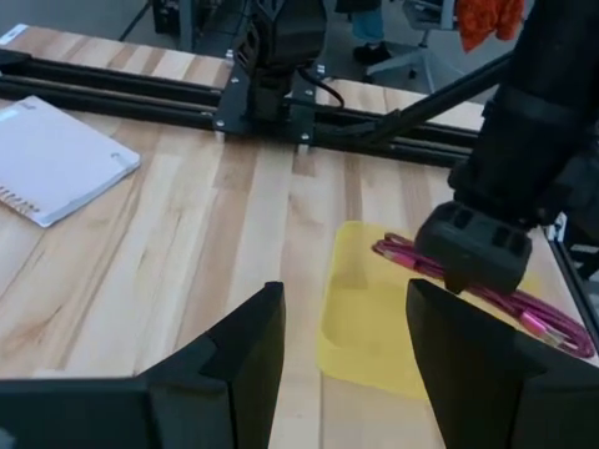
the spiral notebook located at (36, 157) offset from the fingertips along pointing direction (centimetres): 33.2
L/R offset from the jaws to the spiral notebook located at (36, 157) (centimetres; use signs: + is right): -30.3
